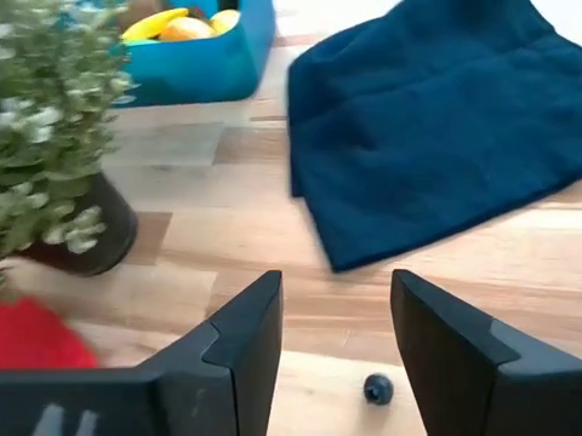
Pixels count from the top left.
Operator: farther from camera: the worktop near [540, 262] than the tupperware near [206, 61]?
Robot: nope
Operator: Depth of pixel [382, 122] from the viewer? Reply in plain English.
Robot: The distance between the lens and pixel [382, 122] is 27.5 cm.
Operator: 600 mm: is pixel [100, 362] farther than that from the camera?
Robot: nope
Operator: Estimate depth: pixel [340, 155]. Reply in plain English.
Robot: Looking through the camera, pixel [340, 155] is about 27.6 cm away.
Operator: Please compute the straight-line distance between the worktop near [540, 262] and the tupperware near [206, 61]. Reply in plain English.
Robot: The distance separating the worktop near [540, 262] and the tupperware near [206, 61] is roughly 26.7 cm.
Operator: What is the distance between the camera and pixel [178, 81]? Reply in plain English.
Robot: Pixel [178, 81] lies at roughly 33.1 cm from the camera.
